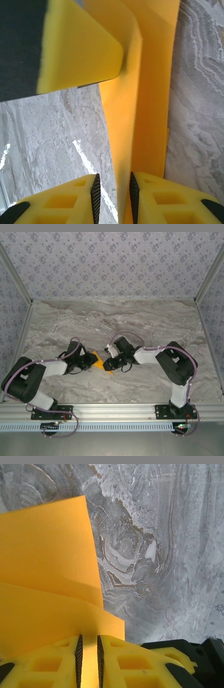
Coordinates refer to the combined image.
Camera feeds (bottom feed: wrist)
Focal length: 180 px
[request] Compared with the jaws, is the paper near (24, 571) on the left or the right?
[reply] left
[request] Work out how far the paper near (24, 571) is from the camera's viewpoint. Answer in centimeters. A rough figure will do.
[reply] 7
